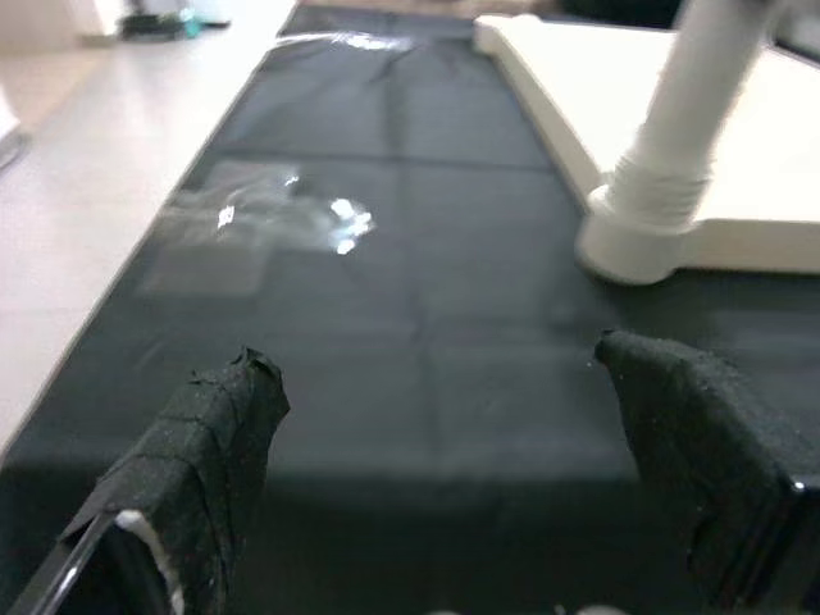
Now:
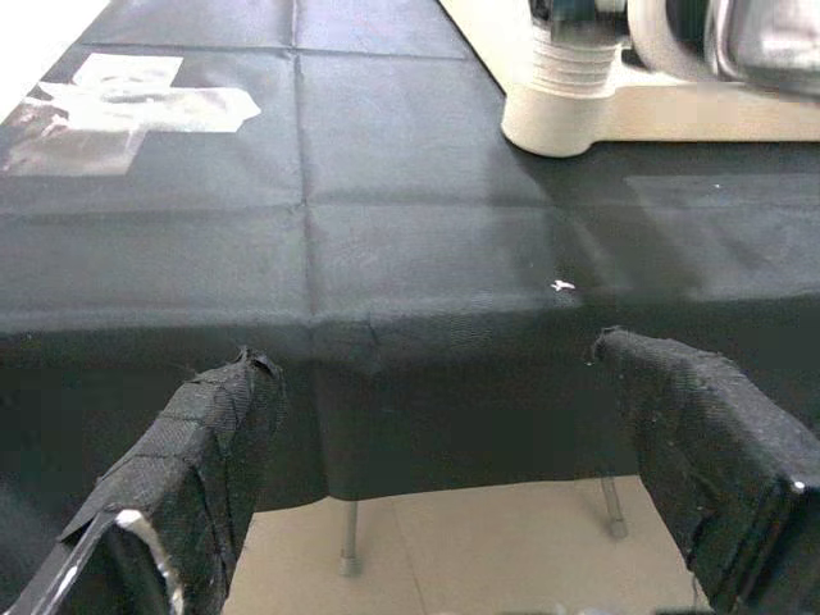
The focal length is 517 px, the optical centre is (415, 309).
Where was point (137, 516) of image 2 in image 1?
on the gripper
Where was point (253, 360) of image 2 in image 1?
on the gripper
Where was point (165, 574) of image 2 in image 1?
on the gripper
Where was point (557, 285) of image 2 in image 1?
hidden
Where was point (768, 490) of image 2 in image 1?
on the gripper
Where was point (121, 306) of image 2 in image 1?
hidden
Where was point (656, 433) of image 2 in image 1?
on the gripper
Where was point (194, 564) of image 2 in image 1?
on the gripper
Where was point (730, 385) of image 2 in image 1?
on the gripper
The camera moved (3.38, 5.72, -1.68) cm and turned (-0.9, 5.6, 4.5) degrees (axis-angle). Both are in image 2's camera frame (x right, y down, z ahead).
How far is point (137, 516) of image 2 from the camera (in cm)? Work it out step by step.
In image 1: it moves with the camera, so can't triangulate
Estimated depth ≈ 5.7 cm
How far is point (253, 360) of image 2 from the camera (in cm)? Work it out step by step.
In image 1: it moves with the camera, so can't triangulate
Estimated depth ≈ 9.3 cm
